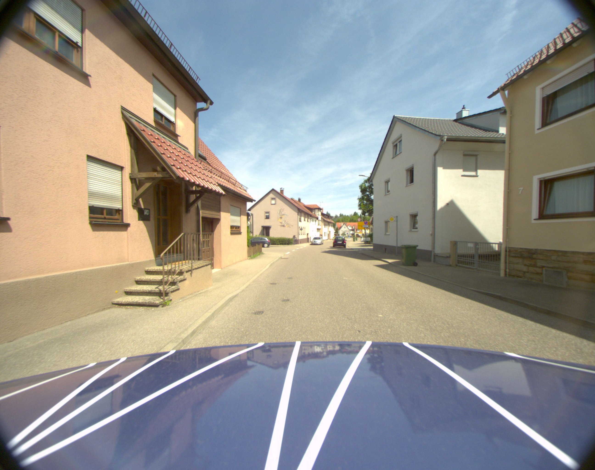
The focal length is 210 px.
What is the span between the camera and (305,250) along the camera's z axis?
23400 millimetres

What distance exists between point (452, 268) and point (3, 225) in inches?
533

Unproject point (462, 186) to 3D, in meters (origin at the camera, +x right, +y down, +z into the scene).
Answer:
(8.71, -2.69, 11.13)

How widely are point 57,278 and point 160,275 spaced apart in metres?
1.41

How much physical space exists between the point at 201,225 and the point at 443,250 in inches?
469

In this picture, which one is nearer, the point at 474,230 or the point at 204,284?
the point at 204,284

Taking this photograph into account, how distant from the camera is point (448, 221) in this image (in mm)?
11081

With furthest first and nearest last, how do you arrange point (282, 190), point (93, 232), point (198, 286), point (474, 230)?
point (282, 190), point (474, 230), point (198, 286), point (93, 232)

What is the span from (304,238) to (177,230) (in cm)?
3606

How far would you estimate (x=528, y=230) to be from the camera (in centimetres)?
679

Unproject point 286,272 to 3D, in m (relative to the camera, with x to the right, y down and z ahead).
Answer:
(-0.54, 1.61, 9.58)

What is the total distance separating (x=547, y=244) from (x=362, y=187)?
17.3 meters

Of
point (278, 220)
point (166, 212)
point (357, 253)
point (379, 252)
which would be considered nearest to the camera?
point (166, 212)

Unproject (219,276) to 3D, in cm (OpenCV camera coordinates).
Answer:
(-311, 155, 824)

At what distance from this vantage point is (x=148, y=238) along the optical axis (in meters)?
5.07

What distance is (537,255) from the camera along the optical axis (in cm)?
652

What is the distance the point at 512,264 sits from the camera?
7.24m

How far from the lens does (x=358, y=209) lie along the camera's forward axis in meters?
23.9

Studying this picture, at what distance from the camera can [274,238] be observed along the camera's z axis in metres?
31.8

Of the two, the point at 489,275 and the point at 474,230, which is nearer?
the point at 489,275

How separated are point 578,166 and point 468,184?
584cm

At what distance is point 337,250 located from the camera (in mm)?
24162

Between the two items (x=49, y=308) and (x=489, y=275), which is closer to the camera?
(x=49, y=308)
